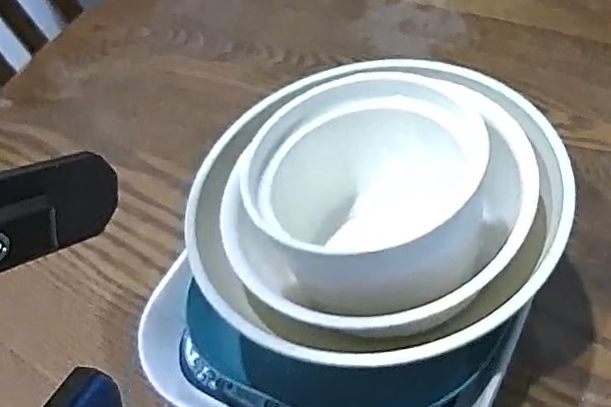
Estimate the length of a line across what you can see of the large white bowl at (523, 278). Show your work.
Physical size ≈ 13.9 cm
Edges: (189, 260), (570, 165)
Size in pixels = √((570 - 189)² + (260 - 165)²) = 393 px
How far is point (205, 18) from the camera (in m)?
0.452
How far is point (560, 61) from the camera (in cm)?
36.4
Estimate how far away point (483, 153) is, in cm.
20.3
